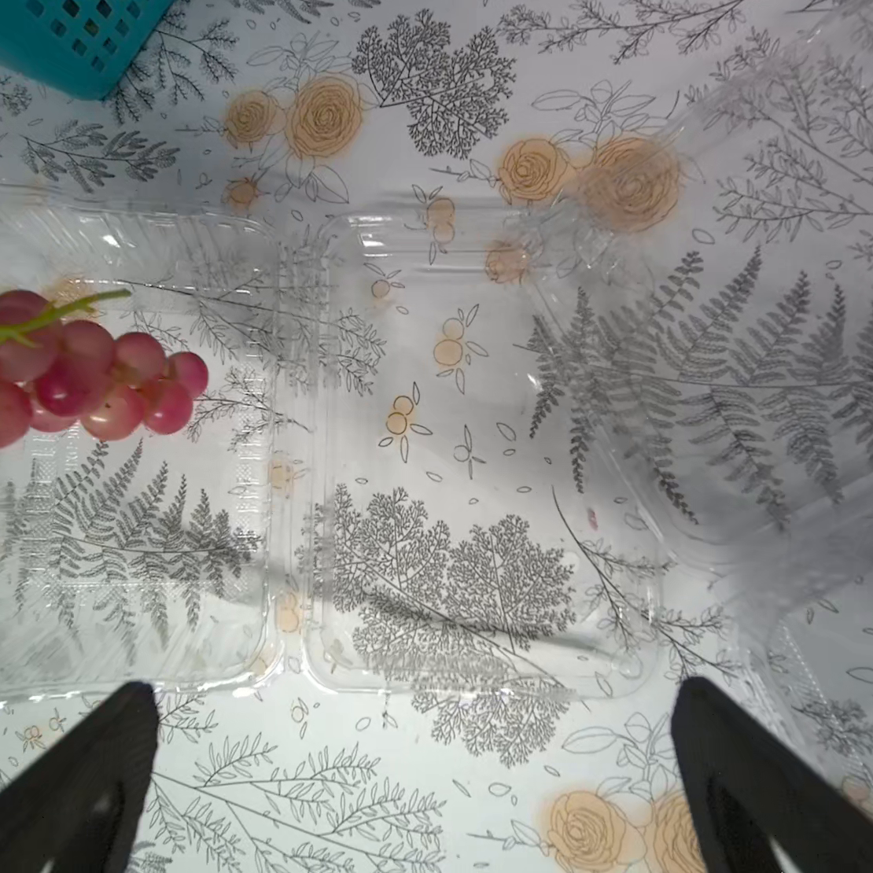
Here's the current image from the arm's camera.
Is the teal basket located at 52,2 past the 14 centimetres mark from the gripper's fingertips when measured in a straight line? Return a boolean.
True
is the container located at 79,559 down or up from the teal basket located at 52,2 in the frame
Down
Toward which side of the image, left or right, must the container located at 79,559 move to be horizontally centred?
Right
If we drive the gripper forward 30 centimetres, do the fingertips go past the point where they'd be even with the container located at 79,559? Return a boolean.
True
